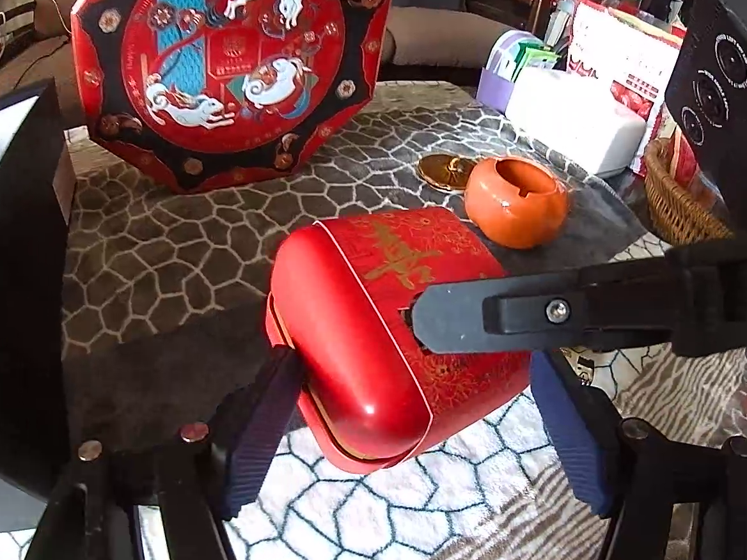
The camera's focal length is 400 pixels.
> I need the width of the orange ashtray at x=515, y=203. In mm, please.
88
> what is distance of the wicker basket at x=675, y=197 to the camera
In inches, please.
13.9
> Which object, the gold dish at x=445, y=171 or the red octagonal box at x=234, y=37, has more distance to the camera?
gold dish
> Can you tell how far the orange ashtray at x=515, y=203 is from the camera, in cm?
29.9
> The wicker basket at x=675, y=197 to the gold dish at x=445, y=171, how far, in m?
0.249
